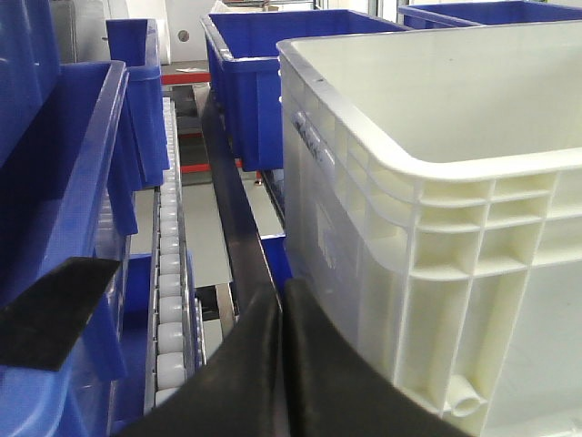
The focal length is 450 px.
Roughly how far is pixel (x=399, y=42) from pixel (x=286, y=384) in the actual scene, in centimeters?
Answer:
About 36.1 cm
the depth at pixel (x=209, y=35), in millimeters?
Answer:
About 729 mm
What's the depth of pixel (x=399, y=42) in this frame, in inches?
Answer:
About 15.8 in
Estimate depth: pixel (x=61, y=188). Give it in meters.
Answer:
About 0.558 m
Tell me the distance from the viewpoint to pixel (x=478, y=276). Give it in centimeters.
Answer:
About 19.0 cm
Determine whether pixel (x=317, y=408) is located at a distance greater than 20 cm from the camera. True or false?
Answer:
False
